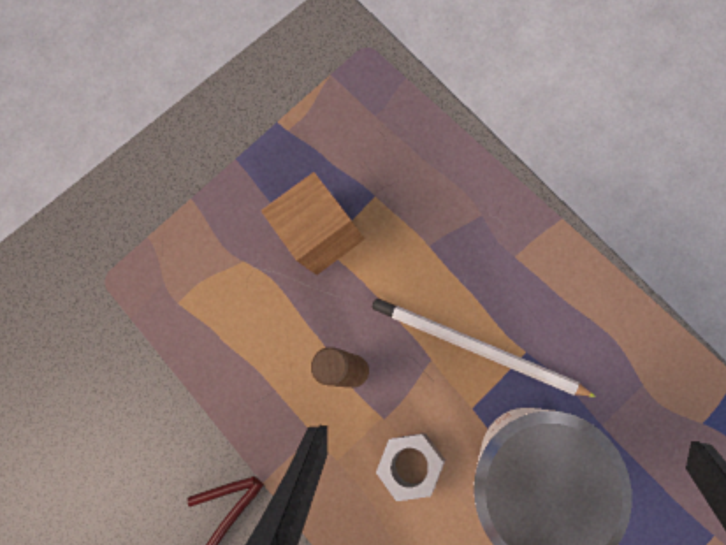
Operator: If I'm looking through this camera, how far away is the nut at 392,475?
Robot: About 0.307 m
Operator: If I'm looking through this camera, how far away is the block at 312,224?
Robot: About 0.327 m
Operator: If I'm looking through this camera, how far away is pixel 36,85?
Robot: About 1.255 m
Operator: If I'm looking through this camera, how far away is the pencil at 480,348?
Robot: About 0.319 m
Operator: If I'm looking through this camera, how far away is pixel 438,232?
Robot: About 0.348 m
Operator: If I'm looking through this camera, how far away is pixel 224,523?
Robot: About 0.332 m
